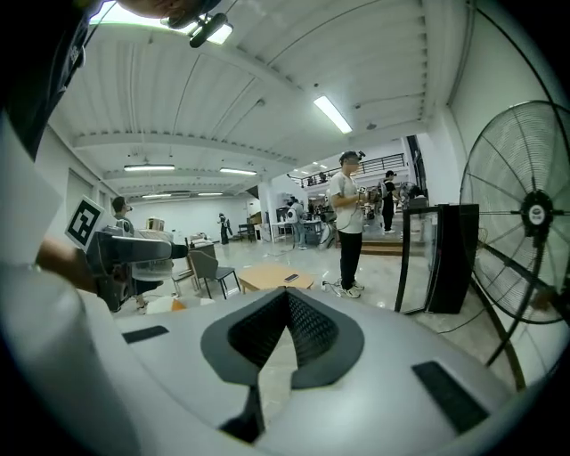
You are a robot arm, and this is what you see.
(1) What is the distance between the camera and the point at (378, 113)? Answer in m. No need to be exact.
Solution: approx. 2.0 meters
(2) Figure out whether the point at (342, 113) or the point at (288, 149) is nearer the camera.
Solution: the point at (342, 113)
(3) Could you check which is nearer to the camera, the point at (396, 128) or the point at (318, 231)?
Solution: the point at (396, 128)
(4) How far is the point at (359, 225) from me, looking through this camera? Answer in m. No need to be exact.
Solution: approx. 1.4 meters
(5) What's the 3D distance the point at (396, 128) to the point at (318, 231)? Answer in m. No need to be exact.
Solution: approx. 3.6 meters
